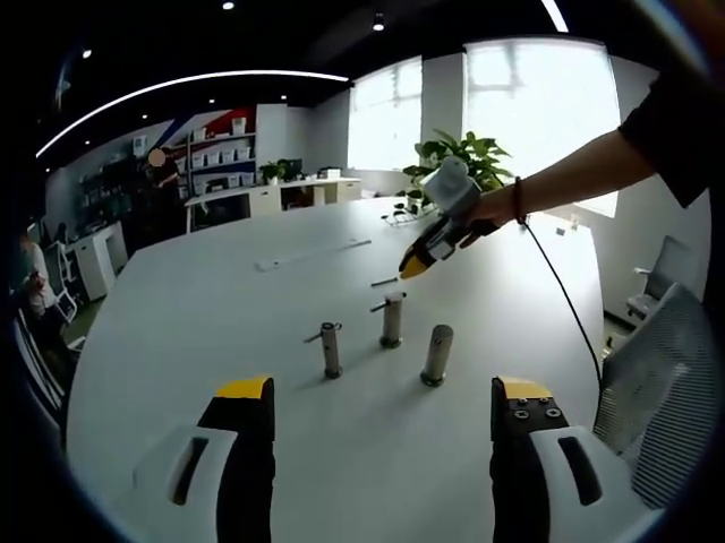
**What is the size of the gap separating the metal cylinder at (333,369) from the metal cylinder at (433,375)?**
roughly 7.9 centimetres

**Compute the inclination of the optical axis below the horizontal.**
roughly 25°

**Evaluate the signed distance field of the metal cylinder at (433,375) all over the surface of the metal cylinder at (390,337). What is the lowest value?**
roughly 5.4 centimetres

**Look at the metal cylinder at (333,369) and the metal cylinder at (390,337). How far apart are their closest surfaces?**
roughly 6.3 centimetres

